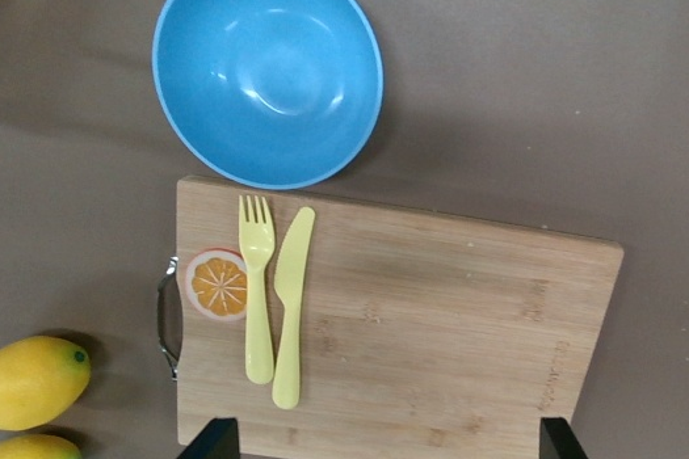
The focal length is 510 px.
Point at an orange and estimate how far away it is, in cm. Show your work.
Pixel: (215, 276)
Opposite edges: (187, 285), (246, 285)
Size in pixels = 246 - 187 = 59 px
True size ≈ 4.5 cm
Depth = focal length * true size / size in pixels = 510 * 4.5 / 59 = 38.9 cm
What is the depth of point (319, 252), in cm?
37.7
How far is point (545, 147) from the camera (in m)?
0.367
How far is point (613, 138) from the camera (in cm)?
36.5
